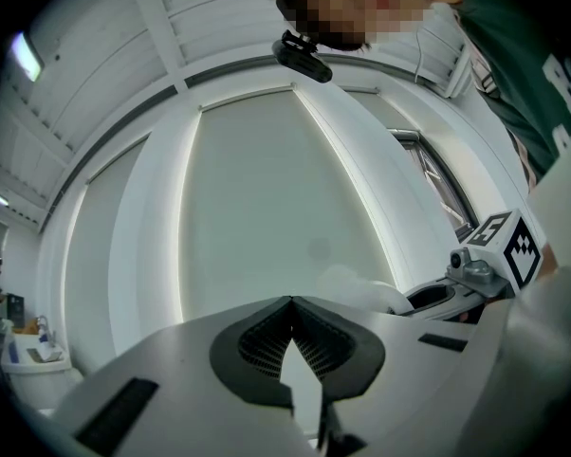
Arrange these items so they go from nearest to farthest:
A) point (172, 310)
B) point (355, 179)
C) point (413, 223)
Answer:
point (413, 223) < point (172, 310) < point (355, 179)

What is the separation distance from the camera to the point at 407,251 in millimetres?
337

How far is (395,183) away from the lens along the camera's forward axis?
34.2 centimetres

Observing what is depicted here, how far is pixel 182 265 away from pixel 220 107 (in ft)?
3.731

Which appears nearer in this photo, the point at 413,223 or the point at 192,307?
the point at 413,223

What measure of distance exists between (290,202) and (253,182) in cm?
18.0

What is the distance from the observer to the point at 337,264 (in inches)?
16.63

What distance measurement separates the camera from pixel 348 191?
509mm

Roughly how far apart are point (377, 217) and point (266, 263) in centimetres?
40.3

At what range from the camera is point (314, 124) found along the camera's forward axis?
669 mm

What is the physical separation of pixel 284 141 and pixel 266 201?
34.4 centimetres

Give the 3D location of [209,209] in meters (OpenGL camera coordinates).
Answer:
(-0.306, 0.078, -0.535)

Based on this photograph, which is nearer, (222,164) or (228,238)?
(228,238)

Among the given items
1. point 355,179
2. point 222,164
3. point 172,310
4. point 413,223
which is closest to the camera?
point 413,223

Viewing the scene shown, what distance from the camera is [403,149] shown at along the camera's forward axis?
34.2cm

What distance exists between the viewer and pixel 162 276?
0.390 meters

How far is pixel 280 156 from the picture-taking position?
59.4 centimetres

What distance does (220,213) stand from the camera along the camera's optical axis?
0.522m

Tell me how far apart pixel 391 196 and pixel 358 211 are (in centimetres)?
13.1

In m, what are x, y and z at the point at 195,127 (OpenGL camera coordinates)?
(-0.618, 0.691, -0.770)

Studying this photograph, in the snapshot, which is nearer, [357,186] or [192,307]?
[192,307]

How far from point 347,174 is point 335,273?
39.3 centimetres

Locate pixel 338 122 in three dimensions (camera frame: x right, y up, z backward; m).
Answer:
(0.229, 0.466, -0.522)
